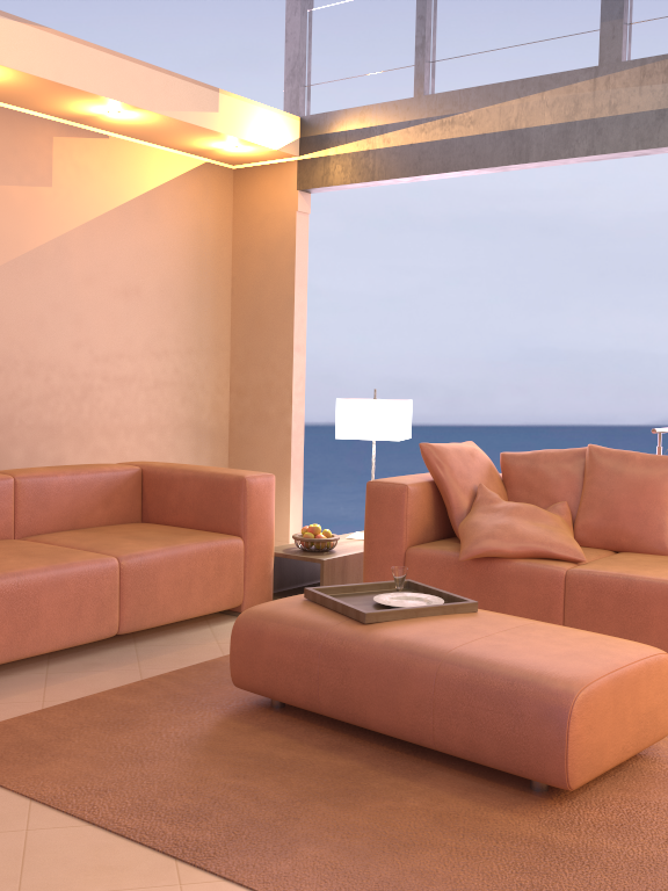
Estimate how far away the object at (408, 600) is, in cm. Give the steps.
Endpoints: (373, 600), (444, 600)
True size ≈ 23.9 cm
Size in the image = 444 - 373 = 71 px
Focal length ≈ 1030 px
Depth = focal length · true size / size in the image = 1030 · 23.9 / 71 = 346.7 cm
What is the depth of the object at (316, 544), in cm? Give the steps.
Endpoints: (293, 540), (339, 540)
True size ≈ 22.7 cm
Size in the image = 339 - 293 = 46 px
Depth = focal length · true size / size in the image = 1030 · 22.7 / 46 = 508.3 cm
